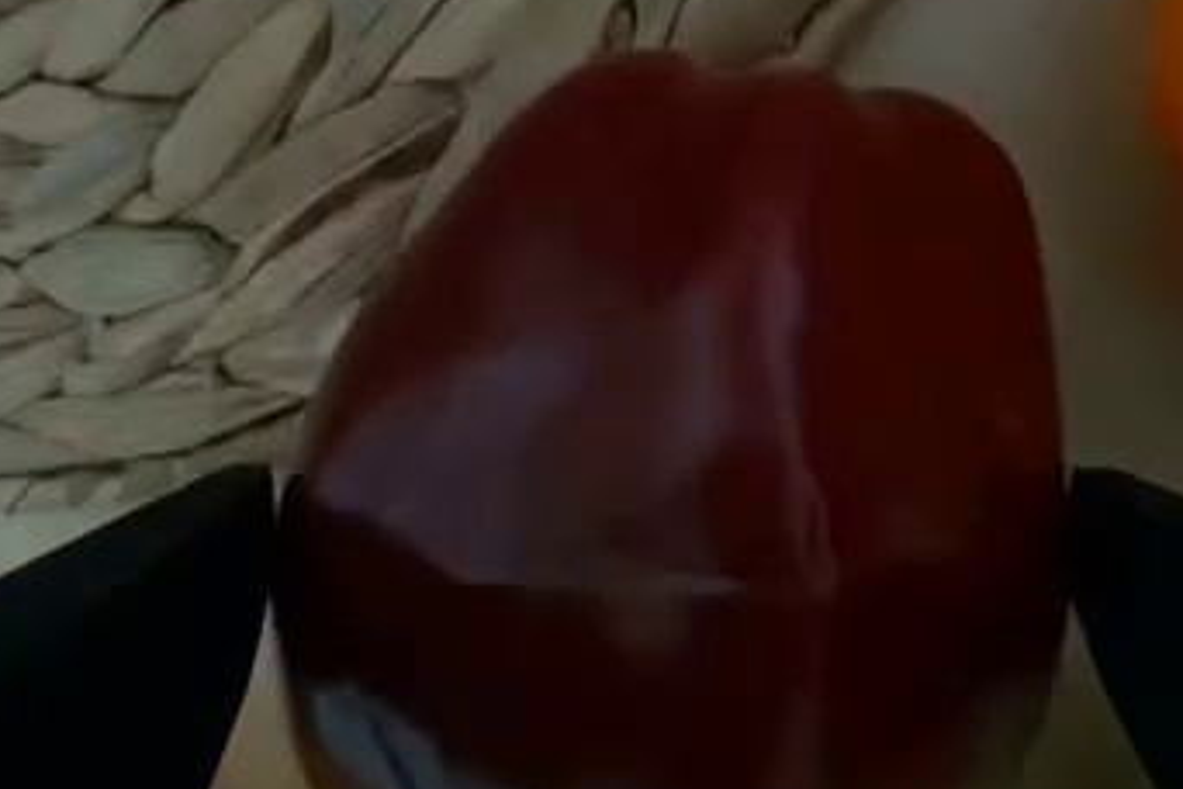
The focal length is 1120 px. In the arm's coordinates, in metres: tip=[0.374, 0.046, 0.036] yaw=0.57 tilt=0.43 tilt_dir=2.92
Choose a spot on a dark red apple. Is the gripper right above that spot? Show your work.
Dark red apple: at (665, 479)
Where the gripper would land: (692, 527)
Offset right in the image ≈ 0.004 m
Offset up in the image ≈ 0.009 m
Image right, in the arm's axes = (cos(yaw), sin(yaw)) = (cos(0.57), sin(0.57)) = (0.842, 0.540)
Image up, in the arm's axes = (-sin(yaw), cos(yaw)) = (-0.540, 0.842)
Move = offset right × image right + offset up × image up = 0.004 × (0.842, 0.540) + 0.009 × (-0.540, 0.842) = (-0.001, 0.010) m
Goal = tip + move = (0.374, 0.046) + (-0.001, 0.010) = (0.373, 0.056) m
Length of the move = √((-0.001)² + 0.010²) = 0.010 m
Lined up (within 0.02 m)? 0.010 < 0.02, so yes
